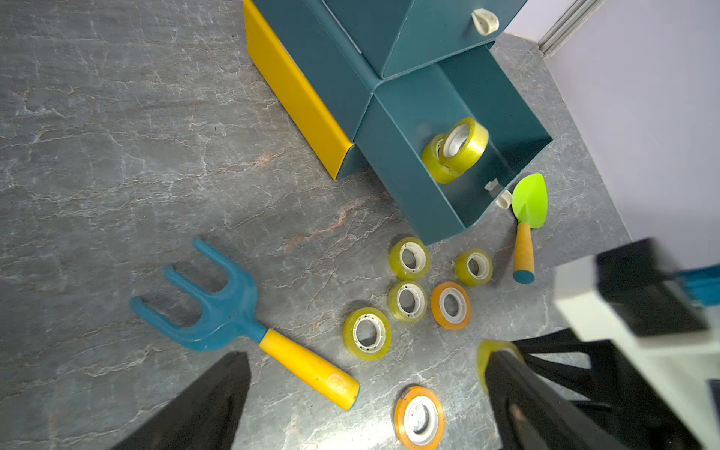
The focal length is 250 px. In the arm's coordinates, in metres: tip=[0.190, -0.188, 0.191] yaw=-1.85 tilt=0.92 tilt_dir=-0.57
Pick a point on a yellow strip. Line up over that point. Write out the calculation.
Yellow strip: pixel (316, 122)
Going straight down, the gripper lands at: (301, 347)
Error right in the image: about -0.008 m, ignoring height (the point only appears right of the landing spot because of the viewpoint)
Error up in the image: about 0.213 m
Image right, in the arm's axes = (cos(yaw), sin(yaw)) = (cos(-1.85), sin(-1.85)) = (-0.276, -0.961)
Image up, in the arm's axes = (-sin(yaw), cos(yaw)) = (0.961, -0.276)
Move = error right * image right + error up * image up = -0.008 * (-0.276, -0.961) + 0.213 * (0.961, -0.276) = (0.207, -0.051) m
New position = tip + move = (0.190, -0.188) + (0.207, -0.051) = (0.397, -0.239) m
Length of the move = sqrt(0.207^2 + (-0.051)^2) = 0.213 m
Lined up already (within 0.02 m)? 0.213 >= 0.02, so no
